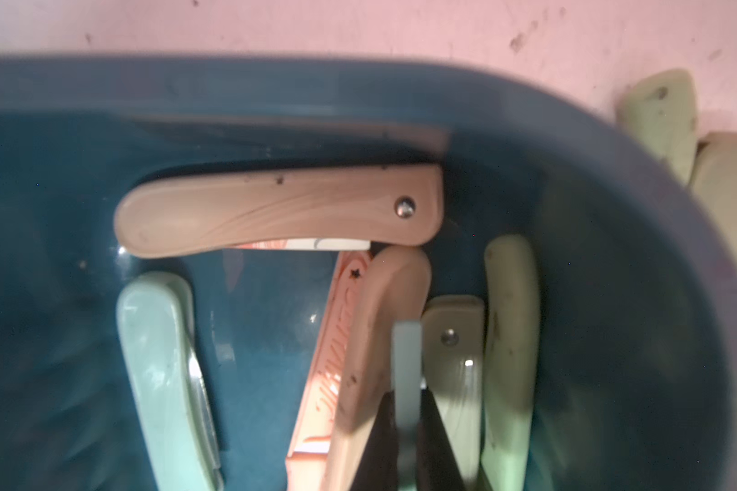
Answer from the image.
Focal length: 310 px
### Guess the length of the tan knife located at (191, 214). Report lengths in cm.
close to 9.9 centimeters

